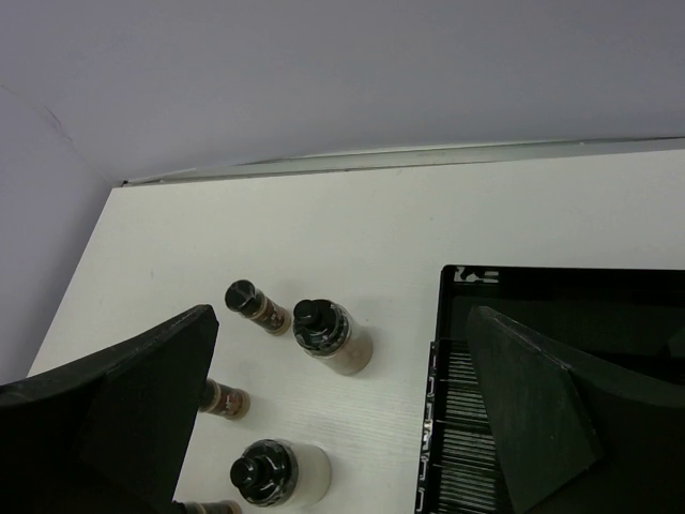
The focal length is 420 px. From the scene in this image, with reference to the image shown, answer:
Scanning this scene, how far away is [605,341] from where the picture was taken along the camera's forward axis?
0.45 meters

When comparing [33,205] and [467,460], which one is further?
[33,205]

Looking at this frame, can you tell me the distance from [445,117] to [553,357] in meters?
0.55

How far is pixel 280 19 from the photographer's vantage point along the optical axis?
491mm

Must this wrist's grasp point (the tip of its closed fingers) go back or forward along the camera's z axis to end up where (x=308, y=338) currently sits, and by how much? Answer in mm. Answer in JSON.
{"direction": "forward", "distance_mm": 292}

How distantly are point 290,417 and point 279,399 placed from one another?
27mm

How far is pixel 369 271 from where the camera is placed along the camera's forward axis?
581 millimetres

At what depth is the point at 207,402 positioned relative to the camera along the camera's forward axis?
47.2 cm

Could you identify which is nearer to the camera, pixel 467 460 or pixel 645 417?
pixel 645 417

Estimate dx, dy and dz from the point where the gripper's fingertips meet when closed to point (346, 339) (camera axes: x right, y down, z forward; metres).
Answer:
(0.008, 0.070, 0.307)

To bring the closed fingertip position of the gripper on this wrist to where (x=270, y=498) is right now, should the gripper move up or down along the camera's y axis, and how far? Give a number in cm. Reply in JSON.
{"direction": "down", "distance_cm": 20.0}

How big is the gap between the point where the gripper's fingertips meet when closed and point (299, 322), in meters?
0.30

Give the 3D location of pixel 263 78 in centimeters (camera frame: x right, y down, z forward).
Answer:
(-10.4, -24.4, 58.1)

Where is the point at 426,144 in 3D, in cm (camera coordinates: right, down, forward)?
(13.3, -16.9, 64.0)

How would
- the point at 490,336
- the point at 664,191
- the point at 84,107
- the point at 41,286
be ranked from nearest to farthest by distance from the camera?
1. the point at 490,336
2. the point at 664,191
3. the point at 84,107
4. the point at 41,286

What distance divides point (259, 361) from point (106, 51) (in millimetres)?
483

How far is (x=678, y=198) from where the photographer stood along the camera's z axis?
490mm

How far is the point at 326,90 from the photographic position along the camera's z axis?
57.9 centimetres

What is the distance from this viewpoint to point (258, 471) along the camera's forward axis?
0.38 m

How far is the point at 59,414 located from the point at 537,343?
0.10m

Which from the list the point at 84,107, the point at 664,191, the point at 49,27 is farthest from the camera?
the point at 84,107

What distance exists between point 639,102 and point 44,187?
0.94m

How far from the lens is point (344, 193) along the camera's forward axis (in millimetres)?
658

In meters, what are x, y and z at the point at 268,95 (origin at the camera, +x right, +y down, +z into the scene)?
(-0.102, -0.231, 0.610)

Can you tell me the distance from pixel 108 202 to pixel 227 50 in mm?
472

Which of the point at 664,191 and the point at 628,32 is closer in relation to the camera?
the point at 628,32

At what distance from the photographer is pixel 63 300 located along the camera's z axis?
763 mm
